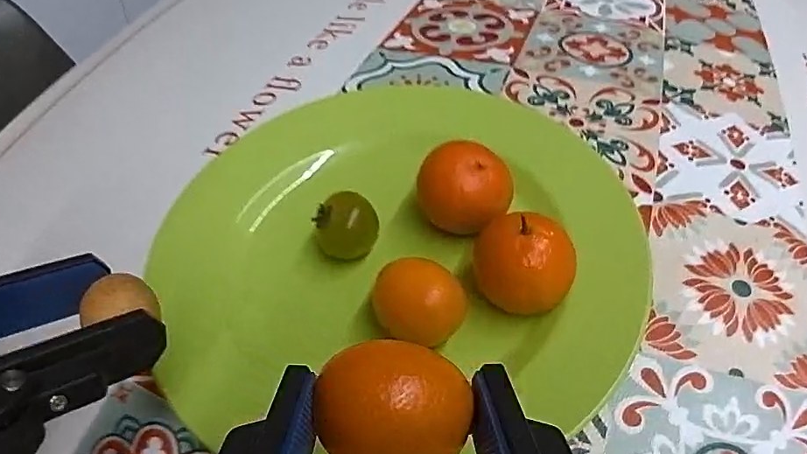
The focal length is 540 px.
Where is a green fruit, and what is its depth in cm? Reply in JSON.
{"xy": [344, 222], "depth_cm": 22.5}
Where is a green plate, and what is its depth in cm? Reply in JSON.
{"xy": [247, 289], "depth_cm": 23.5}
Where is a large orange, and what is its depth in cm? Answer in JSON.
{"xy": [393, 408], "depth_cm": 10.8}
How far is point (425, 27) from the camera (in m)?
0.388
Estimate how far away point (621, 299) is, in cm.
19.5
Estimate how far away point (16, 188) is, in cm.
32.5
